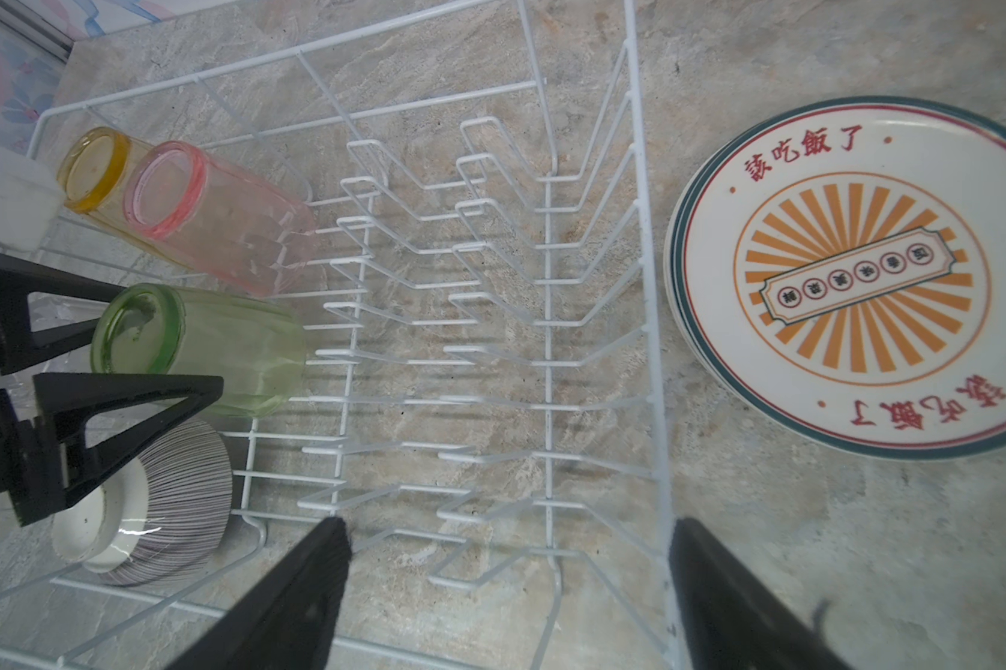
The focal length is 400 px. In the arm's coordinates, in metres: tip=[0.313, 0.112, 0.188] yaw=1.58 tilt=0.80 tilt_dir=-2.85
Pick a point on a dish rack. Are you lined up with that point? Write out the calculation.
Dish rack: pixel (546, 249)
Going straight down, the gripper lands at: (580, 477)
Gap right in the image ≈ -0.013 m
Gap up in the image ≈ 0.139 m
Image right, in the arm's axes = (cos(yaw), sin(yaw)) = (cos(1.58), sin(1.58)) = (-0.009, 1.000)
Image up, in the arm's axes = (-sin(yaw), cos(yaw)) = (-1.000, -0.009)
Move = gap right × image right + gap up × image up = -0.013 × (-0.009, 1.000) + 0.139 × (-1.000, -0.009) = (-0.139, -0.014) m
Goal = tip + move = (0.313, 0.112) + (-0.139, -0.014) = (0.174, 0.098) m
Length of the move = √((-0.139)² + (-0.014)²) = 0.140 m
Lined up (within 0.02 m)? 0.140 ≥ 0.02, so no
